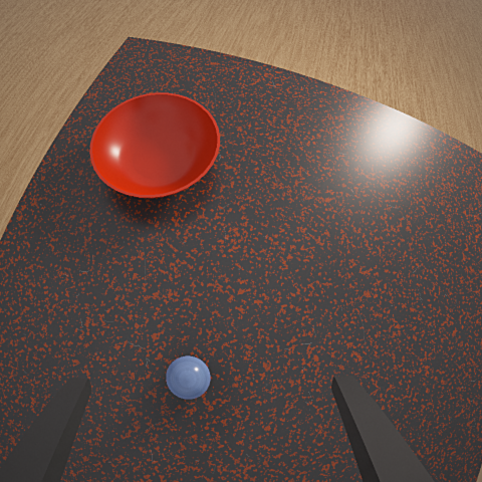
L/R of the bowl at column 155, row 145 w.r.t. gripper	left
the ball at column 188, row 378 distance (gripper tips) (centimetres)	18
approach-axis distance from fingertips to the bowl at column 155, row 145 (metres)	0.33
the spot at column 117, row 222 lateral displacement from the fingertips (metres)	left by 0.11
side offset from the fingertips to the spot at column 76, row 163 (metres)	left by 0.18
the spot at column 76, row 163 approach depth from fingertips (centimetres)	32
